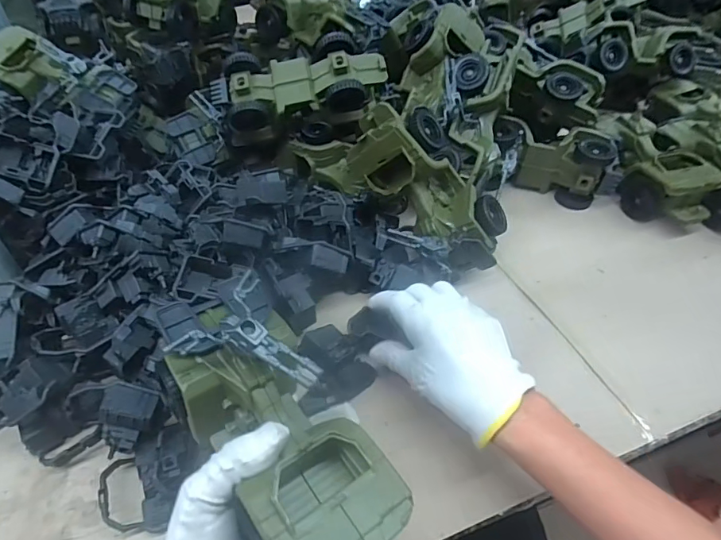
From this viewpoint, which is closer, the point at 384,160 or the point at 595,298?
the point at 384,160

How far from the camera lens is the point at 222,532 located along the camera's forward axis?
0.240 metres

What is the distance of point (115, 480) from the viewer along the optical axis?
0.357 metres

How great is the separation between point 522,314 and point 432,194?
0.518 feet

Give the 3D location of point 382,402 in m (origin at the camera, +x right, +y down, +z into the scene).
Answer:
(0.019, 0.119, 0.418)

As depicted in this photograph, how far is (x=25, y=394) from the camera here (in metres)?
0.338

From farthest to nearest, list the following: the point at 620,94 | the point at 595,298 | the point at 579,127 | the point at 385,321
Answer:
the point at 620,94 → the point at 579,127 → the point at 595,298 → the point at 385,321

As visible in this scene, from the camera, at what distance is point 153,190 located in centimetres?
49.1

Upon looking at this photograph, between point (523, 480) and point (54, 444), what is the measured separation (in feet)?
1.276

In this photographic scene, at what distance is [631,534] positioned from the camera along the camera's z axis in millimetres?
296

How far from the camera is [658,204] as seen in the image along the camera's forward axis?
1.925 feet

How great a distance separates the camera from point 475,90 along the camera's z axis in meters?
0.562

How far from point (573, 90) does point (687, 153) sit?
6.06 inches

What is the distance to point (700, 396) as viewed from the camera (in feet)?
1.477

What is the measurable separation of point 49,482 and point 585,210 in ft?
2.146

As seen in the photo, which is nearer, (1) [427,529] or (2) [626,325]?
(1) [427,529]

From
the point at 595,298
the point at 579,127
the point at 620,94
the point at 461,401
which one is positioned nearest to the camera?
the point at 461,401

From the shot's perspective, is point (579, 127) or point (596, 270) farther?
point (579, 127)

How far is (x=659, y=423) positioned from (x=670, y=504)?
135mm

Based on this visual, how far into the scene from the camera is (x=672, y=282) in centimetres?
54.6

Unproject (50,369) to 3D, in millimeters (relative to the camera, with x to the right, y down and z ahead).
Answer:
(-263, 85, 367)

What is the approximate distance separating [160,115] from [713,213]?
2.381 feet

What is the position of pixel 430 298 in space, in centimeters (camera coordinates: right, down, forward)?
(5.7, 2.4, 39.2)
